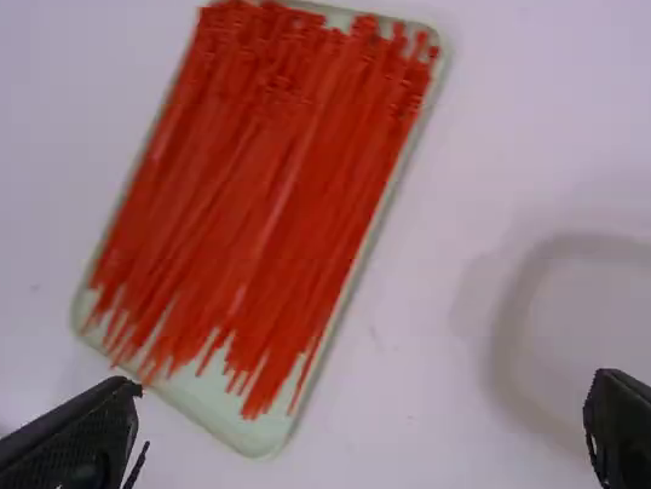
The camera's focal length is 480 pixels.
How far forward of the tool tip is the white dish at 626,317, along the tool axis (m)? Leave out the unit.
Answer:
0.177
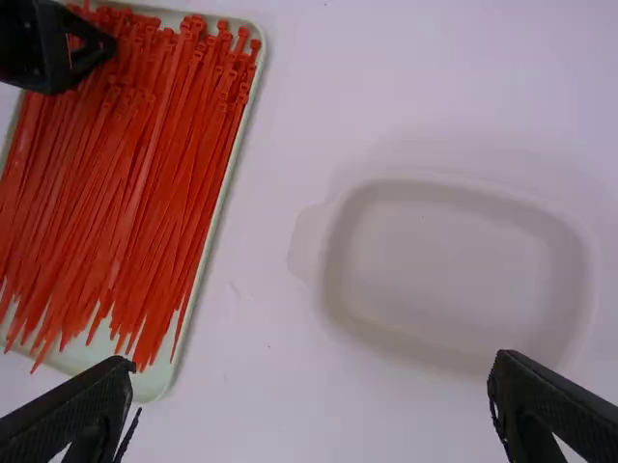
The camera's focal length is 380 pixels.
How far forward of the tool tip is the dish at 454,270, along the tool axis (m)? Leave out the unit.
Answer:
0.197
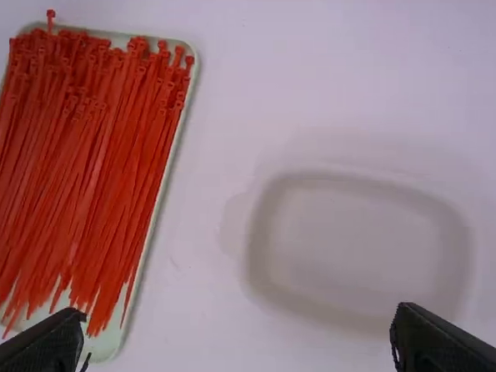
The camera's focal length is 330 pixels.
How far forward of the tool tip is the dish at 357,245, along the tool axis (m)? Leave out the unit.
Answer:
0.197
